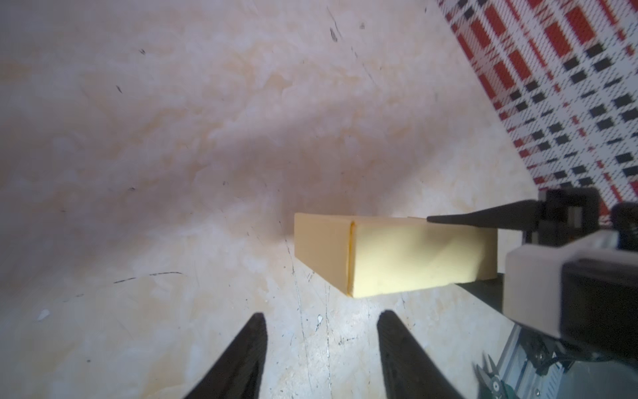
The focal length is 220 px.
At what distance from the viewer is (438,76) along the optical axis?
1.549ft

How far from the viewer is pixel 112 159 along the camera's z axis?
7.95 inches

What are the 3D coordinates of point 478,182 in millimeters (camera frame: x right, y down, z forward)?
(307, -27, 446)

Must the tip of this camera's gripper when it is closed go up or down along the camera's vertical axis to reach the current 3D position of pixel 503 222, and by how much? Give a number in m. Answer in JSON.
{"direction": "up", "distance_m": 0.033}

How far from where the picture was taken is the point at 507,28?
0.524 meters

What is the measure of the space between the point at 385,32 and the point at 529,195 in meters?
0.477

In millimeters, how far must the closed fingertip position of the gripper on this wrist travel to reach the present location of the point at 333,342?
185

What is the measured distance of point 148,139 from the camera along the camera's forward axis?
0.218 m

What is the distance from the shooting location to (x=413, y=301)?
1.017 ft

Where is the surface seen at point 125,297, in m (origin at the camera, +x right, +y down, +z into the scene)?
(-0.163, 0.078, 0.185)

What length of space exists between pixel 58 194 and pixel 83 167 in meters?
0.026

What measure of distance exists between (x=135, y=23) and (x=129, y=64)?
0.048 metres

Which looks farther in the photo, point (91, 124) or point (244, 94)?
point (244, 94)

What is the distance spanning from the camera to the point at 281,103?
0.292m

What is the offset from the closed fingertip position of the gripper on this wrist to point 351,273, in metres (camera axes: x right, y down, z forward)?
(0.017, -0.009, 0.038)

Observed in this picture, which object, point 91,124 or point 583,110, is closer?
point 91,124

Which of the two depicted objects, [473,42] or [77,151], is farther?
[473,42]

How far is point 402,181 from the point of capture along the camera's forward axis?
35.4 cm

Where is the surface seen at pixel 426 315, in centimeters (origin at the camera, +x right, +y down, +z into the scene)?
(14.3, 15.5, 31.4)

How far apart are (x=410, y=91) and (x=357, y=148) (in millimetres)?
186

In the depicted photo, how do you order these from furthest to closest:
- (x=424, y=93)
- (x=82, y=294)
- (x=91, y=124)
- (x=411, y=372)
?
(x=424, y=93) > (x=91, y=124) > (x=82, y=294) > (x=411, y=372)

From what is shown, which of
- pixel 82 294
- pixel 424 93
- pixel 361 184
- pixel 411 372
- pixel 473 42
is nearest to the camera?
pixel 411 372

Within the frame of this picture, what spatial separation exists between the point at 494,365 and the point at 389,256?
351 millimetres

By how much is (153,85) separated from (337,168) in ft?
0.723

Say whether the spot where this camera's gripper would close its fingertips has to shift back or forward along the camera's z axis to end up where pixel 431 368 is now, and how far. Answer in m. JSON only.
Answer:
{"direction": "back", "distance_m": 0.028}

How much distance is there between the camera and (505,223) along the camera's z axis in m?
0.165

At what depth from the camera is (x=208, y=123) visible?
246 millimetres
